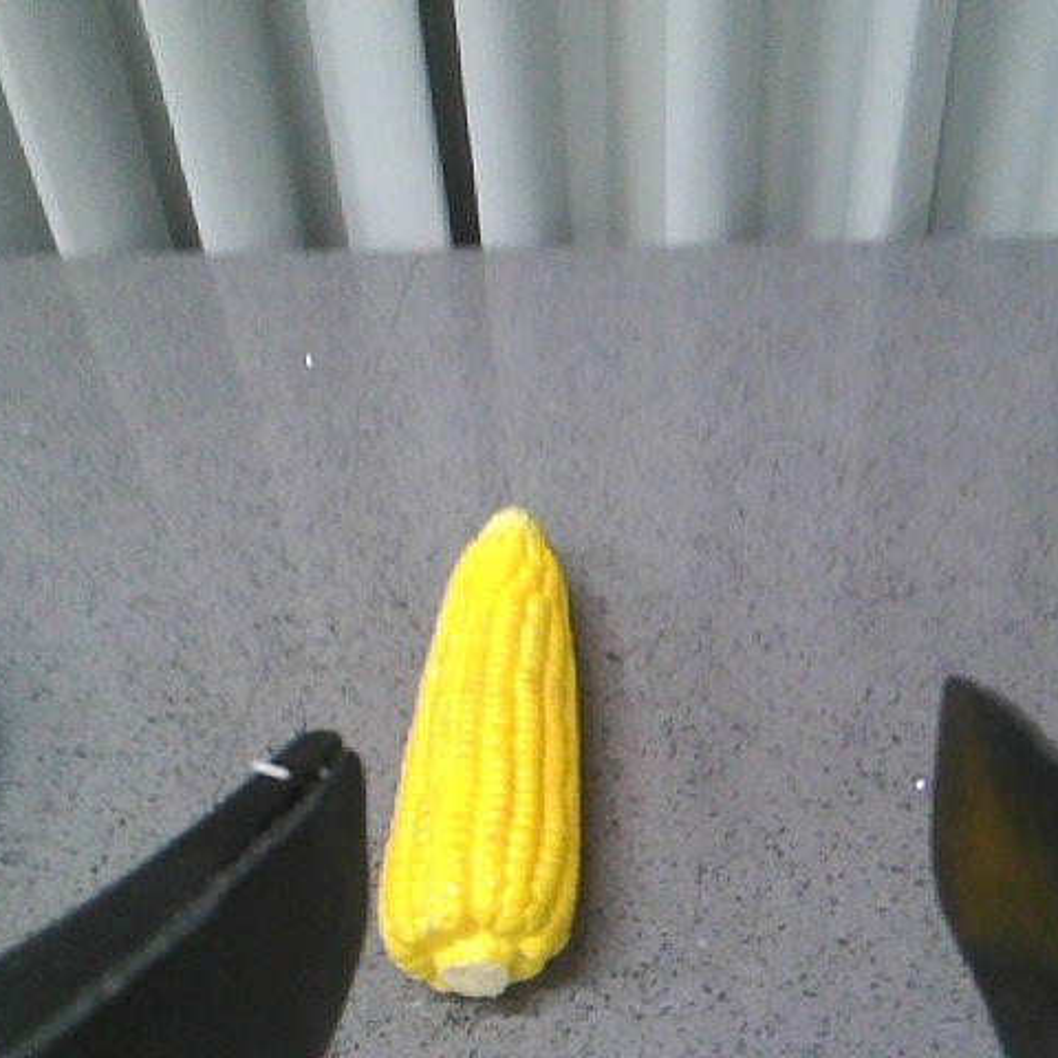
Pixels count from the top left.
> Width across the corn, please. I need it in millimetres.
49 millimetres
> What's the camera's distance to the corn? I need it in millimetres.
275 millimetres
